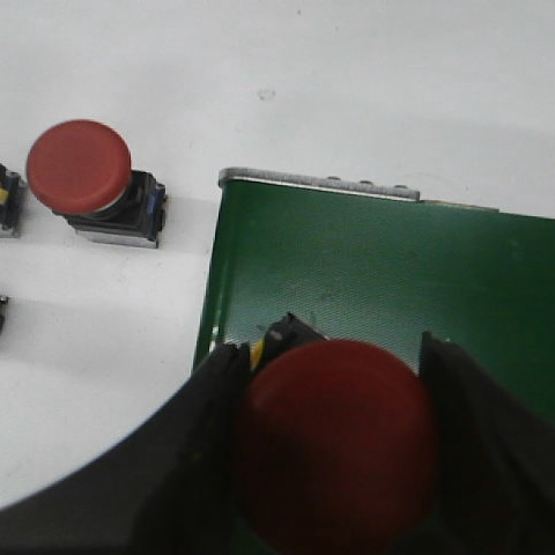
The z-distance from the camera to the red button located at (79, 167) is 21.8 centimeters.
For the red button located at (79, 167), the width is 3.8 centimeters.
